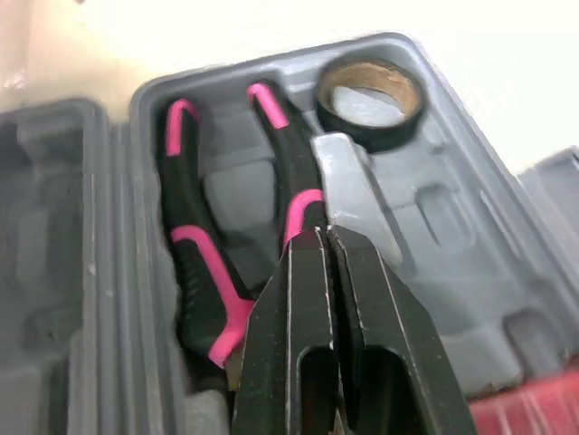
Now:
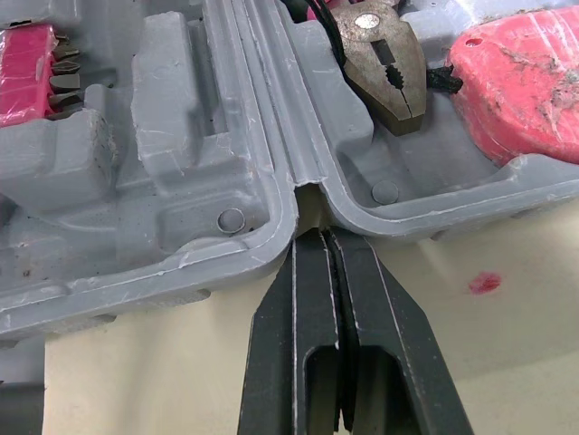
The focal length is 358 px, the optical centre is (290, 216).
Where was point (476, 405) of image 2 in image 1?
out of view
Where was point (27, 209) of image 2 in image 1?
out of view
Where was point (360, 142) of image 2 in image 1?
out of view
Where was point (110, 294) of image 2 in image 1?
out of view
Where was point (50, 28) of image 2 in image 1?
out of view
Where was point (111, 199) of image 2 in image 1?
out of view
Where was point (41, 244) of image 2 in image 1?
out of view
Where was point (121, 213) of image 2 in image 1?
out of view
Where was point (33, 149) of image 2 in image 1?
out of view
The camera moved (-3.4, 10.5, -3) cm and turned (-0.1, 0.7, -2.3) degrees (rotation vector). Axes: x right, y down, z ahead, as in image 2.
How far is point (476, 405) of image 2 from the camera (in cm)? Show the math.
In image 1: out of view, so can't triangulate
Estimated depth ≈ 9.1 cm
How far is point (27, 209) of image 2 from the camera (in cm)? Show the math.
In image 1: out of view, so can't triangulate
Estimated depth ≈ 10.8 cm
